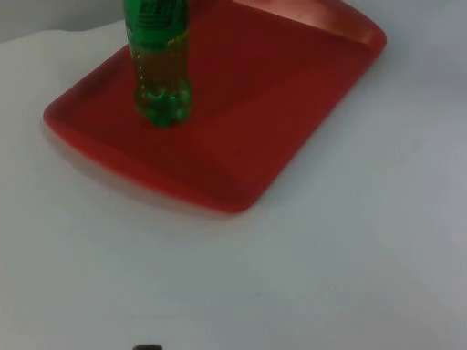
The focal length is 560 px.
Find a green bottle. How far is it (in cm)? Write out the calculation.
Position in the image: (159, 63)
Opposite edges: (134, 64), (188, 62)
Apparent span = sqrt((188 - 134)^2 + (64 - 62)^2) = 54 px
Real span ≈ 5.4 cm
Depth = focal length * real span / apparent span = 560 * 5.4 / 54 = 56.0 cm
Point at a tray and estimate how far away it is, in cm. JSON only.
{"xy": [266, 118], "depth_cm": 60.1}
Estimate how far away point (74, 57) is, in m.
0.691
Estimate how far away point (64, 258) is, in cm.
49.2
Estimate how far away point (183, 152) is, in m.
0.570
